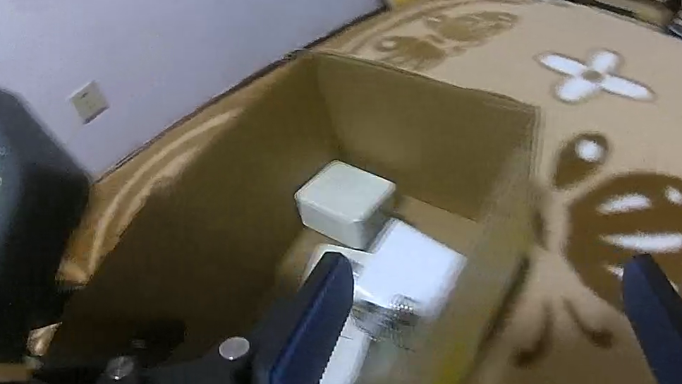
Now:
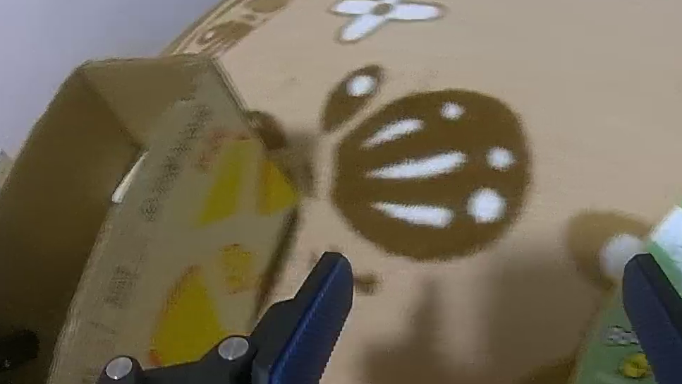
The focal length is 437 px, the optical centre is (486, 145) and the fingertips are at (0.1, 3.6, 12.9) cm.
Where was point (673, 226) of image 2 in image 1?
out of view
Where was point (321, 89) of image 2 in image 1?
[549, 144]
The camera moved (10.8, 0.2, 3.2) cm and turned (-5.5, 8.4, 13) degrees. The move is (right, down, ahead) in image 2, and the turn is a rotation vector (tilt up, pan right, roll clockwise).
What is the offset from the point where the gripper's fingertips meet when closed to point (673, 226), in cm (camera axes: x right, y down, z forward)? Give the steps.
Same point in image 1: out of view, so can't triangulate
Depth ≈ 19.3 cm
Right of the camera ≈ 9.0 cm
Down from the camera ≈ 3.9 cm
Offset = (right, down, depth) - fingertips = (9.0, 3.9, 19.3) - (0.1, 3.6, 12.9) = (8.9, 0.3, 6.4) cm
Would closing now pinch that exact spot? no
